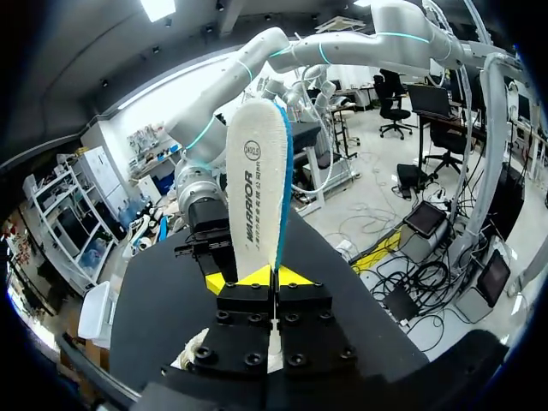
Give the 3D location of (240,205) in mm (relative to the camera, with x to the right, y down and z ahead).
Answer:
(-24, 3, 123)

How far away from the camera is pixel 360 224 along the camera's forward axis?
4.472 ft

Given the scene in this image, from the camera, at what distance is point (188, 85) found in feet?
11.06

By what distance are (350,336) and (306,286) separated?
0.22 metres

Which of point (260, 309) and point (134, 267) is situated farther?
point (134, 267)

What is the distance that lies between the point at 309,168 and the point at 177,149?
3.34 metres

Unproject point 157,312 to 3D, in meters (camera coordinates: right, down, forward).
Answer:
(-0.301, 0.281, 0.320)

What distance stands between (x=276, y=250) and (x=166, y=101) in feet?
15.92

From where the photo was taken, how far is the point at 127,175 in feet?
10.50

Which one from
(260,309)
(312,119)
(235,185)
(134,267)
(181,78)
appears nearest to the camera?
(260,309)

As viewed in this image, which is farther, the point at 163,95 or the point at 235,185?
the point at 163,95

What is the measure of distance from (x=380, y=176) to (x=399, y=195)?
39.8 cm

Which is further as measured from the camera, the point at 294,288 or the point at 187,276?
the point at 187,276

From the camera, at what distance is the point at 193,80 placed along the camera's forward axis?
3.37 metres

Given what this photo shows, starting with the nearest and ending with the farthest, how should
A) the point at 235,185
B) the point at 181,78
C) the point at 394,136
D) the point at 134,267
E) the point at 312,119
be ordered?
the point at 235,185 → the point at 134,267 → the point at 312,119 → the point at 394,136 → the point at 181,78

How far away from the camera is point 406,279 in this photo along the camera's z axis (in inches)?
29.05

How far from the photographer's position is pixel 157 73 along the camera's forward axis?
273.9 cm

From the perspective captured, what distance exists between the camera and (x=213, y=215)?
0.878 ft

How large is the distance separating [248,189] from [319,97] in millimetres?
1695

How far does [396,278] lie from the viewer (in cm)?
78.2

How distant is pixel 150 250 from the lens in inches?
22.04

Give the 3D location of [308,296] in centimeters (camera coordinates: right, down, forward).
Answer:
(1.6, 4.5, 7.7)

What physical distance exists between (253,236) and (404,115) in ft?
11.39
